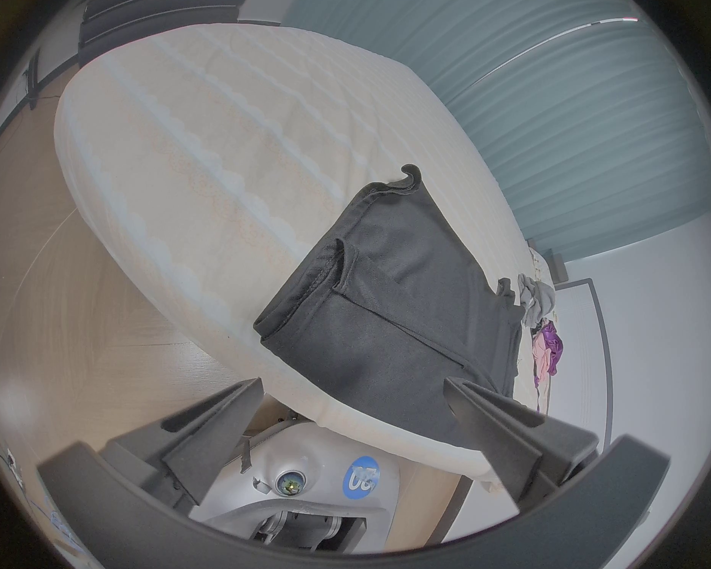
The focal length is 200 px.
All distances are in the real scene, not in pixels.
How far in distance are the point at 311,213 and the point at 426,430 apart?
10.16 inches

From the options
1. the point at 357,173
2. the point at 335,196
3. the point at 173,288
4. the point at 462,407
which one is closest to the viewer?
the point at 462,407

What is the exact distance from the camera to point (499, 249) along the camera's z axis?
53.8 centimetres

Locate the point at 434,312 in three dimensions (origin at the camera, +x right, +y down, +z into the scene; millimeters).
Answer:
(98, 35, 235)

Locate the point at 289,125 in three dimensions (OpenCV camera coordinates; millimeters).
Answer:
(-71, -173, 173)

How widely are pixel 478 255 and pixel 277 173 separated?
1.355 ft

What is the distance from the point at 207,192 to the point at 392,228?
18.8 centimetres

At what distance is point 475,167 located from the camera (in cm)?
65.9

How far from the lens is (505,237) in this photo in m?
0.646

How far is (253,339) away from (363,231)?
0.461 feet

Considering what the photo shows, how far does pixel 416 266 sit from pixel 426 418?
0.581ft

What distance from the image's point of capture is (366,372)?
0.158 m

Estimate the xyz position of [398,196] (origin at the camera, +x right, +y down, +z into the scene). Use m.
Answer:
(0.057, -0.117, 0.247)

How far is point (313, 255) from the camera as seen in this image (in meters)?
0.161

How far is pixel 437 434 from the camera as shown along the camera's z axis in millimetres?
192

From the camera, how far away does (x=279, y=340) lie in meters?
0.127

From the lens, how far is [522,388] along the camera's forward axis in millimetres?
478

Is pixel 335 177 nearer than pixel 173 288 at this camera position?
No

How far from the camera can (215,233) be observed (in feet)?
0.395

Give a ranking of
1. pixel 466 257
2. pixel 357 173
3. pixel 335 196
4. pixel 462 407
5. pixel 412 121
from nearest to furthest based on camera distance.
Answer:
pixel 462 407, pixel 335 196, pixel 357 173, pixel 466 257, pixel 412 121

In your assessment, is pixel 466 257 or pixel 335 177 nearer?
pixel 335 177

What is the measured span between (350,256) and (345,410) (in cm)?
13.5

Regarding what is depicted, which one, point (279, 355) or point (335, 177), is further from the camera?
point (335, 177)
